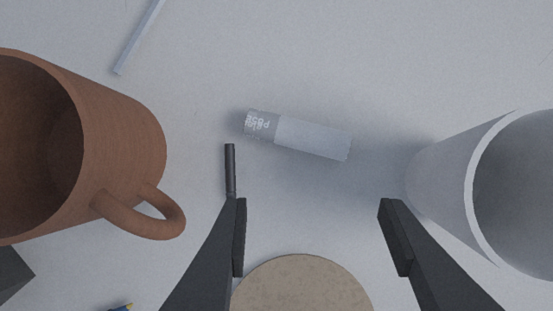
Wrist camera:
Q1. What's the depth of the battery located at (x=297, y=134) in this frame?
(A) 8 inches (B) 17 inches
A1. (A)

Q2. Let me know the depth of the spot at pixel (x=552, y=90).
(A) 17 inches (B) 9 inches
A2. (B)

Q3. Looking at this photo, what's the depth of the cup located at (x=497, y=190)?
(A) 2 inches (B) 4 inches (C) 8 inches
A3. (C)

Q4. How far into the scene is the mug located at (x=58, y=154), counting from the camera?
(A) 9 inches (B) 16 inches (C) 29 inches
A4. (A)

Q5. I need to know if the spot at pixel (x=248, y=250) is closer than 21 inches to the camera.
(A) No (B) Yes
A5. (B)

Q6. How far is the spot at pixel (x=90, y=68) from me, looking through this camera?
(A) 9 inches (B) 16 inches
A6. (A)

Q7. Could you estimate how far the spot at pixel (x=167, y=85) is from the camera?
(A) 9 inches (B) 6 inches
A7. (A)

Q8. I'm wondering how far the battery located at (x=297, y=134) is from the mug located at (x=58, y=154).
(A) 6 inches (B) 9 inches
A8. (A)

